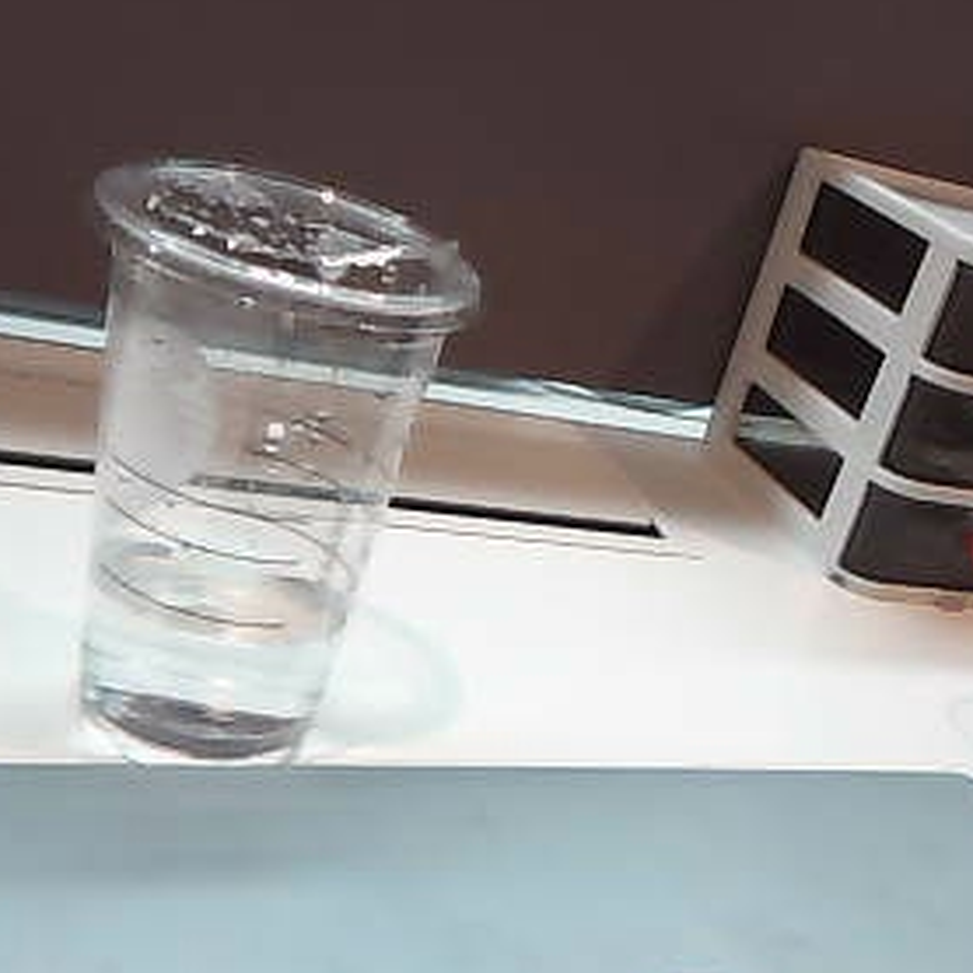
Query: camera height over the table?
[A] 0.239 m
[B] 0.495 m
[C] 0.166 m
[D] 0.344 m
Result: A
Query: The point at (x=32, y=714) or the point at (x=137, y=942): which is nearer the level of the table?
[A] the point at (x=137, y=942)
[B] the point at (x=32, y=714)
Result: B
